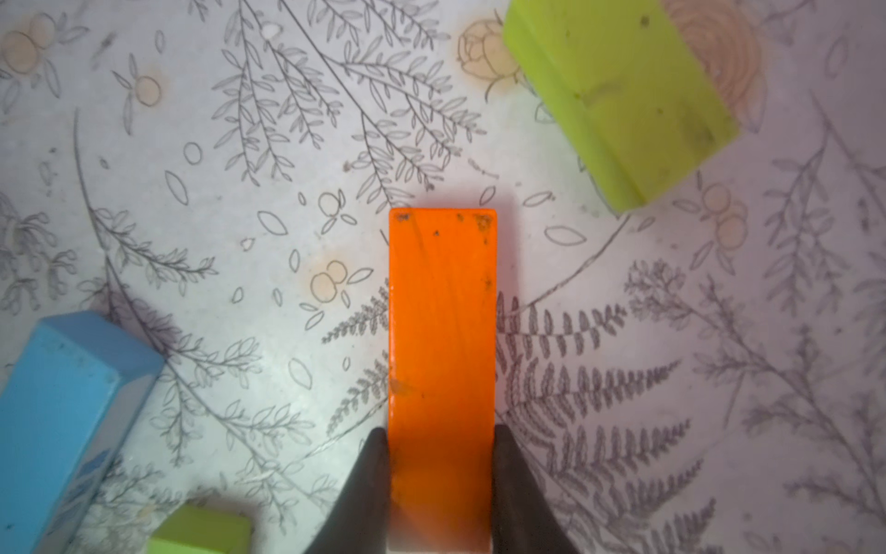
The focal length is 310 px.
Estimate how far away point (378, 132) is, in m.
0.10
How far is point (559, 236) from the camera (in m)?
0.10
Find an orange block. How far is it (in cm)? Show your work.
Position in the image: (441, 312)
Endpoints: (388, 380), (495, 381)
Apparent size = sqrt((495 - 388)^2 + (381 - 380)^2) = 107 px
True size: about 2.8 cm
Depth = focal length * true size / apparent size = 310 * 2.8 / 107 = 8.1 cm
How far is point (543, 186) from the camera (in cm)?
9.5
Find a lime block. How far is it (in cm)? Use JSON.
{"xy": [618, 90], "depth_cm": 7.9}
